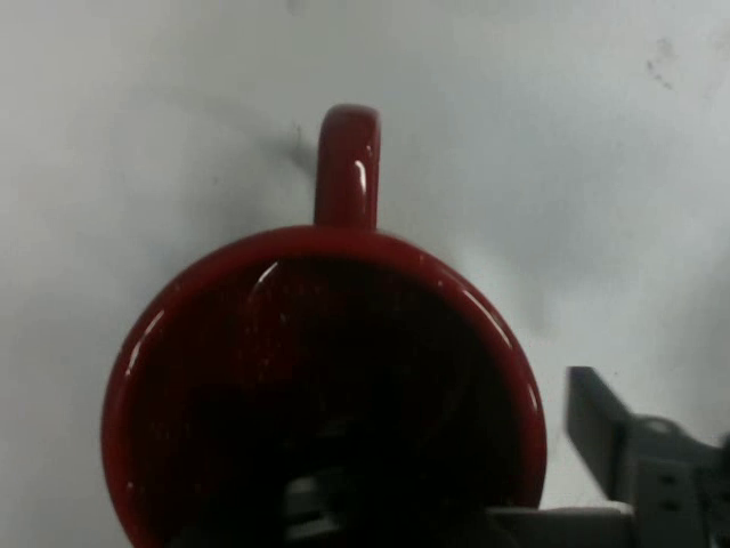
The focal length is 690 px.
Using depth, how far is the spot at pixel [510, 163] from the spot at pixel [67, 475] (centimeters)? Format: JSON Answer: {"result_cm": 19.1}
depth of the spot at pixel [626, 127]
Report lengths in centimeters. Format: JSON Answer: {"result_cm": 22.0}
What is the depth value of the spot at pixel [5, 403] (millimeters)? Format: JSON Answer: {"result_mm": 248}
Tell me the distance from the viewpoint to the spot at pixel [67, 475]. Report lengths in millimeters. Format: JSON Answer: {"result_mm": 252}
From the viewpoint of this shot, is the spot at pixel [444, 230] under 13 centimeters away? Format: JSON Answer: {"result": false}
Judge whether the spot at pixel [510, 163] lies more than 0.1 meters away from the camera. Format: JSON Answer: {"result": true}
